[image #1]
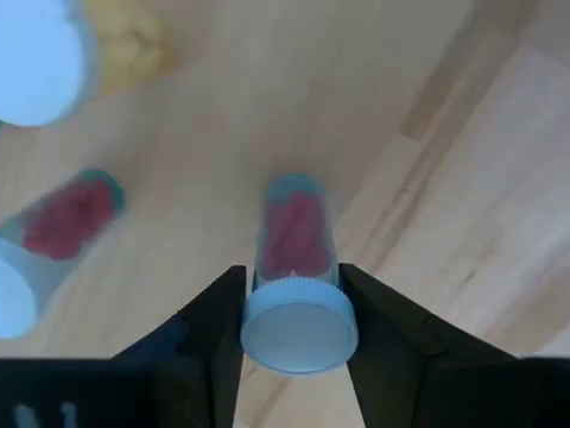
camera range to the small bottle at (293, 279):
0.084 metres
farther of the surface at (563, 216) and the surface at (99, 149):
The surface at (563, 216)
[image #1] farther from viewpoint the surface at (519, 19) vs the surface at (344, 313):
The surface at (519, 19)
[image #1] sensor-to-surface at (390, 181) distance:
0.188 metres
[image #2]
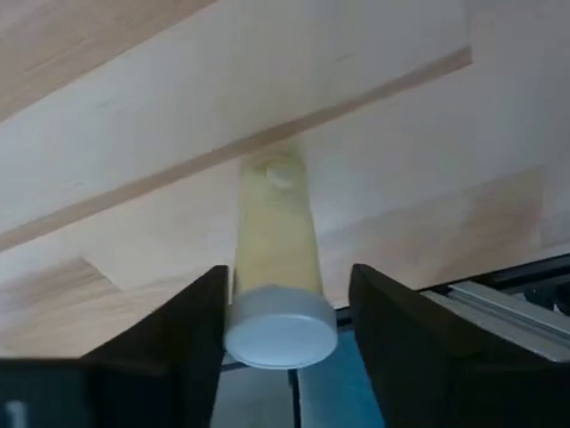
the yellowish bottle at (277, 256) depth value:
0.101 metres
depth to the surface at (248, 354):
0.093 metres
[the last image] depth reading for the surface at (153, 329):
0.066 metres
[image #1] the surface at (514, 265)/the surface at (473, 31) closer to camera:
The surface at (473, 31)
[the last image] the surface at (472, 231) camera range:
0.154 metres
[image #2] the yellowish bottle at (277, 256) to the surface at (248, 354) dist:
0.026 metres
